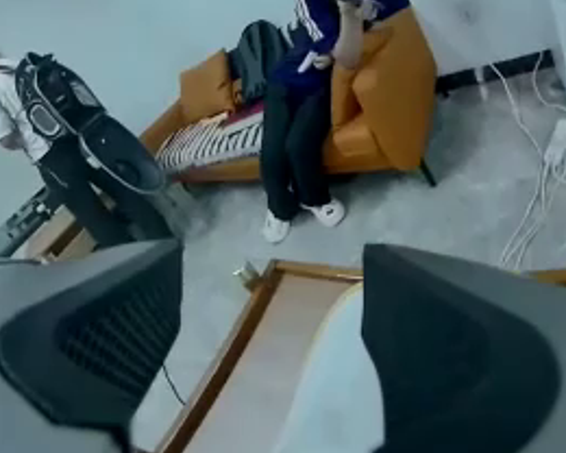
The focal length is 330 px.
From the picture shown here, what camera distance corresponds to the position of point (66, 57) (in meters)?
2.010

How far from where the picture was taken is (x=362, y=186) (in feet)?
4.689

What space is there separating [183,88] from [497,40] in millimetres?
1884

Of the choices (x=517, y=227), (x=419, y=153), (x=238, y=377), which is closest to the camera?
(x=238, y=377)

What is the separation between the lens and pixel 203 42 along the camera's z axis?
6.046ft

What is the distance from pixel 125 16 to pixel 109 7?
0.179m

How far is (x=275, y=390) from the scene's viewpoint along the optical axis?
0.325m

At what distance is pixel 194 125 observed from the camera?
1.998m

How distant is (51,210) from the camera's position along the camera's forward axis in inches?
92.66

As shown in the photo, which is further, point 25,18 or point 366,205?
point 25,18

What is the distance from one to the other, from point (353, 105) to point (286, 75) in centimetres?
30.6

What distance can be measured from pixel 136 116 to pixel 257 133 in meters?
1.630

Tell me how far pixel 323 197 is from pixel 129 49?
2093 mm

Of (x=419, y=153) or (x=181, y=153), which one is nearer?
(x=419, y=153)

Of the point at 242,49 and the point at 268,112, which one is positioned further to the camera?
the point at 242,49

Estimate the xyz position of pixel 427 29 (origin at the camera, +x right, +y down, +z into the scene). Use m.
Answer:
(0.676, -0.828, 1.210)

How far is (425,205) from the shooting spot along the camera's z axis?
3.886 ft

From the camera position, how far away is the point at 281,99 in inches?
46.41

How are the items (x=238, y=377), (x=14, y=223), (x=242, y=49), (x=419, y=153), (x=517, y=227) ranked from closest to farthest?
1. (x=238, y=377)
2. (x=517, y=227)
3. (x=419, y=153)
4. (x=242, y=49)
5. (x=14, y=223)

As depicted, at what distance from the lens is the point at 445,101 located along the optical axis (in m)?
1.421

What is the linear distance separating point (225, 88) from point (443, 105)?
1.207m

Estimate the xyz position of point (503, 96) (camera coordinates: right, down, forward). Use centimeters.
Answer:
(97.8, -48.4, 120.4)

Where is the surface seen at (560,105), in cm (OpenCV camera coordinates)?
(108.1, -36.1, 99.9)
